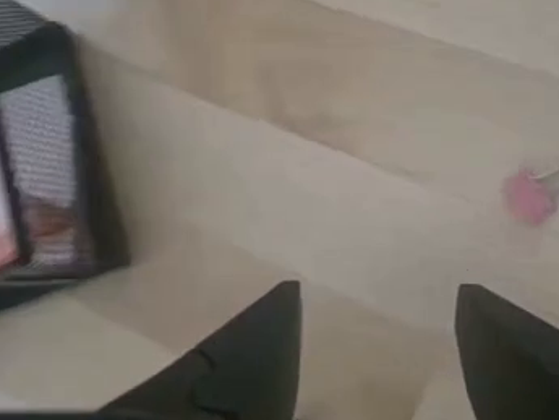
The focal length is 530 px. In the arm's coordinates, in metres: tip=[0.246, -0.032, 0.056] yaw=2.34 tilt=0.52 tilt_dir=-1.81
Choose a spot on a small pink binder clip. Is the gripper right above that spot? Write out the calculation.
Small pink binder clip: pixel (533, 192)
Where the gripper would land: (429, 296)
Gap right in the image ≈ 0.033 m
Gap up in the image ≈ 0.034 m
Image right, in the arm's axes = (cos(yaw), sin(yaw)) = (cos(2.34), sin(2.34)) = (-0.696, 0.718)
Image up, in the arm's axes = (-sin(yaw), cos(yaw)) = (-0.718, -0.696)
Move = gap right * image right + gap up * image up = 0.033 * (-0.696, 0.718) + 0.034 * (-0.718, -0.696) = (-0.047, 0.000) m
Target = tip + move = (0.246, -0.032) + (-0.047, 0.000) = (0.199, -0.032) m
Length of the move = sqrt((-0.047)^2 + 0.000^2) = 0.047 m
Lined up (within 0.02 m)? 0.047 >= 0.02, so no
